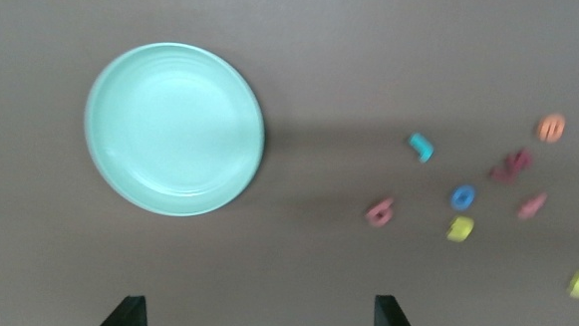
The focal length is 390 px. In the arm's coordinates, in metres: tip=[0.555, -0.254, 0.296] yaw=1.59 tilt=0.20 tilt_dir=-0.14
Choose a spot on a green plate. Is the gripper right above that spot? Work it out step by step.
Green plate: at (175, 133)
Where the gripper would land: (285, 138)
Offset right in the picture ~ -0.127 m
Offset up in the picture ~ 0.009 m
Picture right, in the arm's axes = (cos(yaw), sin(yaw)) = (cos(1.59), sin(1.59)) = (-0.019, 1.000)
Picture up, in the arm's axes = (-sin(yaw), cos(yaw)) = (-1.000, -0.019)
Move = offset right * picture right + offset up * picture up = -0.127 * (-0.019, 1.000) + 0.009 * (-1.000, -0.019) = (-0.007, -0.127) m
Target = tip + move = (0.555, -0.254) + (-0.007, -0.127) = (0.548, -0.381) m
Length of the move = sqrt((-0.007)**2 + (-0.127)**2) = 0.127 m
Lined up (within 0.02 m)? 0.127 >= 0.02, so no
